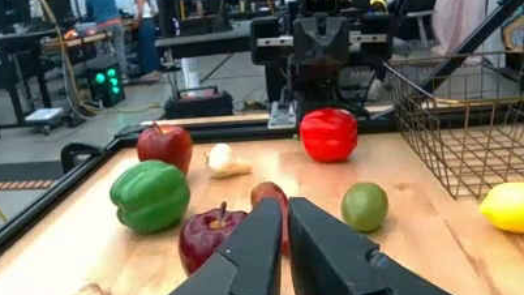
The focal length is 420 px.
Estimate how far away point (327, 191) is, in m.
0.558
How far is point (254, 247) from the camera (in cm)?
7.7
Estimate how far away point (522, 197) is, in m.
0.407
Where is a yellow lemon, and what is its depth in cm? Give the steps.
Pixel: (522, 206)
Opposite edges: (522, 183), (522, 232)
Apparent span = 232 - 183 = 49 px
Real span ≈ 4.8 cm
Depth = focal length * real span / apparent span = 420 * 4.8 / 49 = 41.1 cm
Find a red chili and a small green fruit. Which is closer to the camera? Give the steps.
Red chili: pixel (327, 124), depth ≈ 63.4 cm
Small green fruit: pixel (363, 202), depth ≈ 44.0 cm
Comparison: 44.0 < 63.4
Closer: small green fruit
